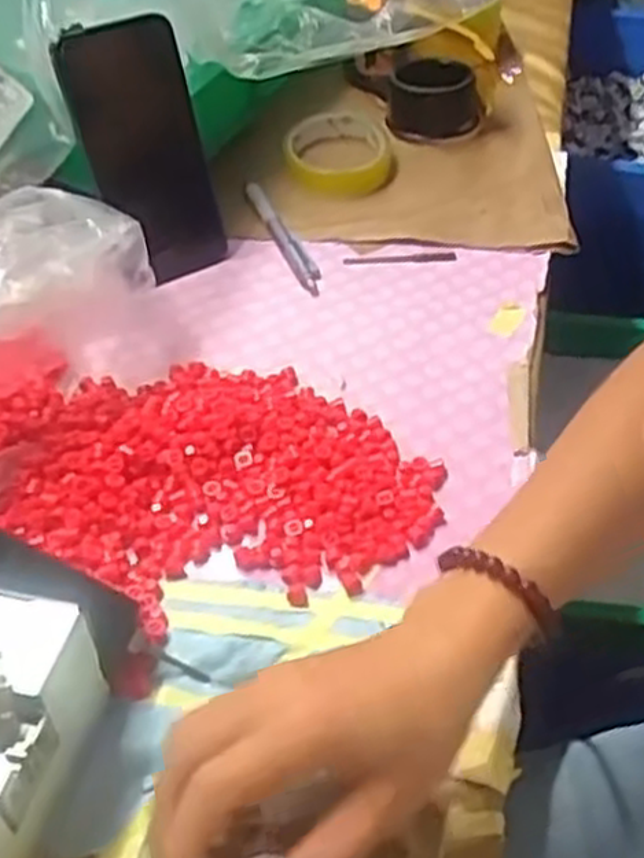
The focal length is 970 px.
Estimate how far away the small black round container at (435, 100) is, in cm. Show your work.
Edge pixels: (386, 107), (484, 107)
Actual span parallel to the image plane ≈ 8.2 cm
Span in pixels = 484 − 386 = 98 px
Depth = focal length × actual span / span in pixels = 970 × 8.2 / 98 = 81.2 cm
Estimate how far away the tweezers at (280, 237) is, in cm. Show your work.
Edge pixels: (249, 182), (319, 294)
Actual span parallel to the image plane ≈ 9.5 cm
Span in pixels = √((319 − 249)² + (294 − 182)²) = 132 px
Depth = focal length × actual span / span in pixels = 970 × 9.5 / 132 = 69.8 cm
